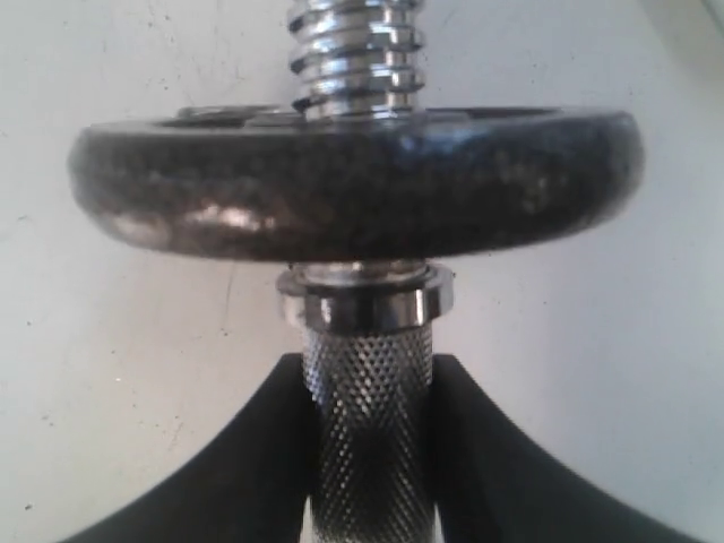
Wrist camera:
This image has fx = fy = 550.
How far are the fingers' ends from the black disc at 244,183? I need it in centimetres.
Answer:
The black disc at 244,183 is 7.4 cm away.
